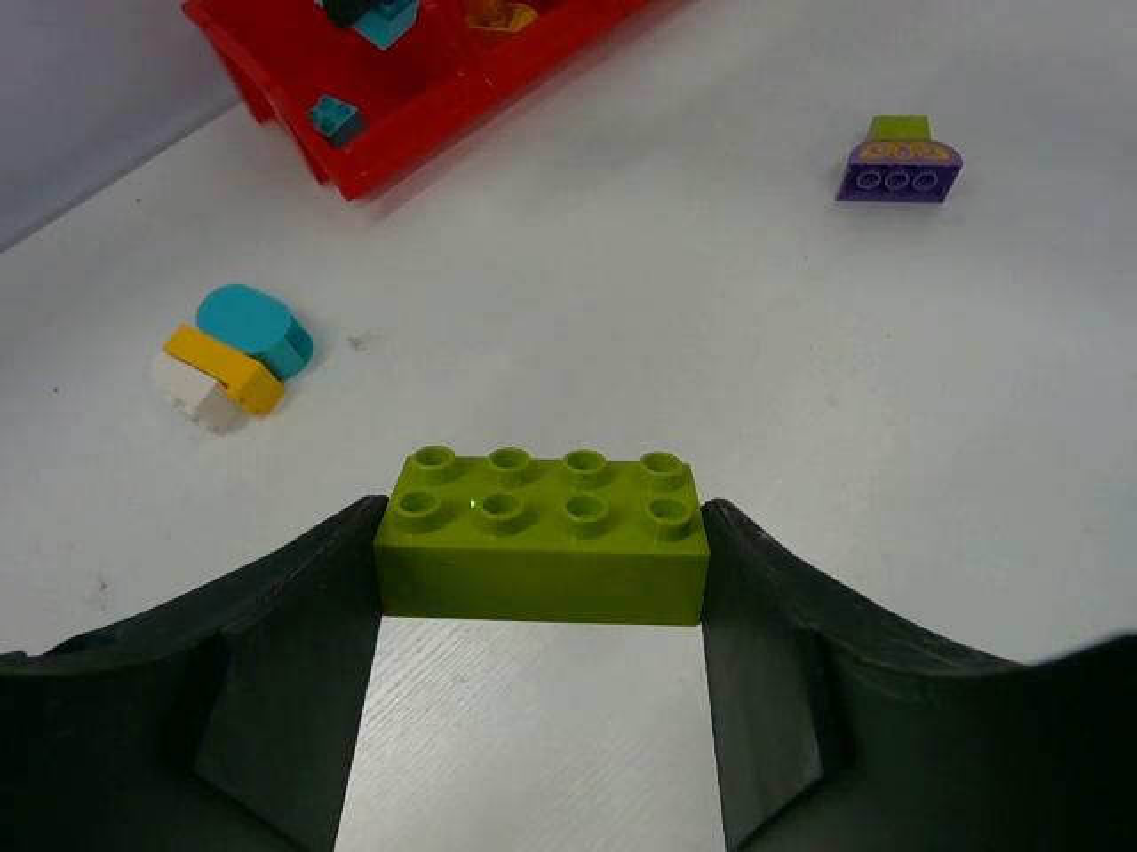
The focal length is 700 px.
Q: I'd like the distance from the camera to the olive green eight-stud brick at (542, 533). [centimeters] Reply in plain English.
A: The olive green eight-stud brick at (542, 533) is at a depth of 12.9 cm.
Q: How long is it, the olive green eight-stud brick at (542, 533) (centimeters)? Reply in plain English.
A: Measured along its longest side, the olive green eight-stud brick at (542, 533) is about 6.1 cm.
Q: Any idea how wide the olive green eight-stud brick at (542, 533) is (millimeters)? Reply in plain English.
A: Edge to edge, the olive green eight-stud brick at (542, 533) spans 34 mm.
